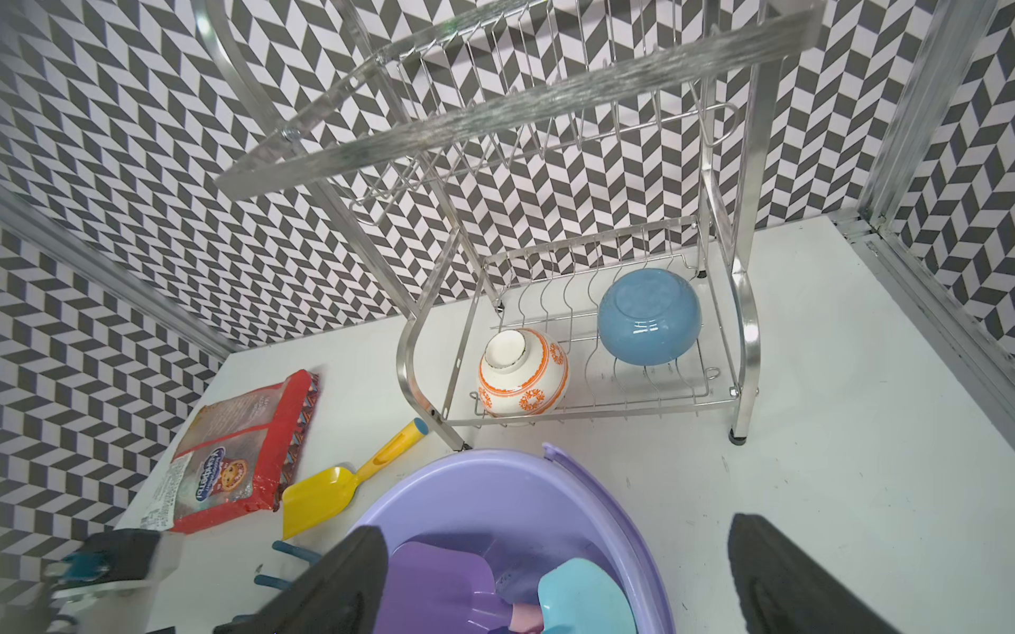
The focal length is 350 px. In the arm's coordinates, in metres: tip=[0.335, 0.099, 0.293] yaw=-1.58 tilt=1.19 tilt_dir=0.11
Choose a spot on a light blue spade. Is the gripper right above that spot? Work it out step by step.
Light blue spade: pixel (583, 599)
Where the gripper would land: (613, 604)
Error right in the picture ≈ -0.022 m
Error up in the picture ≈ 0.004 m
Picture right, in the arm's axes = (cos(yaw), sin(yaw)) = (cos(-1.58), sin(-1.58)) = (-0.009, -1.000)
Picture up, in the arm's axes = (-sin(yaw), cos(yaw)) = (1.000, -0.009)
Move = error right · picture right + error up · picture up = -0.022 · (-0.009, -1.000) + 0.004 · (1.000, -0.009) = (0.004, 0.022) m
Goal = tip + move = (0.335, 0.099) + (0.004, 0.022) = (0.339, 0.121) m
Distance to move = √(0.004² + 0.022²) = 0.022 m
Lined up (within 0.02 m)? 0.022 ≥ 0.02, so no
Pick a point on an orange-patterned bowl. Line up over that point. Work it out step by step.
Orange-patterned bowl: pixel (523, 366)
Where the gripper would land: (613, 604)
Error right in the picture ≈ -0.069 m
Error up in the picture ≈ 0.189 m
Picture right, in the arm's axes = (cos(yaw), sin(yaw)) = (cos(-1.58), sin(-1.58)) = (-0.009, -1.000)
Picture up, in the arm's axes = (-sin(yaw), cos(yaw)) = (1.000, -0.009)
Move = error right · picture right + error up · picture up = -0.069 · (-0.009, -1.000) + 0.189 · (1.000, -0.009) = (0.190, 0.067) m
Goal = tip + move = (0.335, 0.099) + (0.190, 0.067) = (0.525, 0.166) m
Distance to move = √(0.190² + 0.067²) = 0.201 m
Lined up before the move (within 0.02 m)? 0.201 ≥ 0.02, so no
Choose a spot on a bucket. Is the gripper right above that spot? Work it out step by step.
Bucket: pixel (513, 507)
Where the gripper would land: (613, 604)
Error right in the picture ≈ -0.071 m
Error up in the picture ≈ 0.059 m
Picture right, in the arm's axes = (cos(yaw), sin(yaw)) = (cos(-1.58), sin(-1.58)) = (-0.009, -1.000)
Picture up, in the arm's axes = (-sin(yaw), cos(yaw)) = (1.000, -0.009)
Move = error right · picture right + error up · picture up = -0.071 · (-0.009, -1.000) + 0.059 · (1.000, -0.009) = (0.060, 0.070) m
Goal = tip + move = (0.335, 0.099) + (0.060, 0.070) = (0.395, 0.169) m
Distance to move = √(0.060² + 0.070²) = 0.092 m
Lined up (within 0.02 m)? 0.092 ≥ 0.02, so no
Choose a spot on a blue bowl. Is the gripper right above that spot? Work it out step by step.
Blue bowl: pixel (650, 309)
Where the gripper would land: (613, 604)
Error right in the picture ≈ 0.066 m
Error up in the picture ≈ 0.231 m
Picture right, in the arm's axes = (cos(yaw), sin(yaw)) = (cos(-1.58), sin(-1.58)) = (-0.009, -1.000)
Picture up, in the arm's axes = (-sin(yaw), cos(yaw)) = (1.000, -0.009)
Move = error right · picture right + error up · picture up = 0.066 · (-0.009, -1.000) + 0.231 · (1.000, -0.009) = (0.230, -0.068) m
Goal = tip + move = (0.335, 0.099) + (0.230, -0.068) = (0.565, 0.031) m
Distance to move = √(0.230² + (-0.068)²) = 0.240 m
Lined up (within 0.02 m)? 0.240 ≥ 0.02, so no
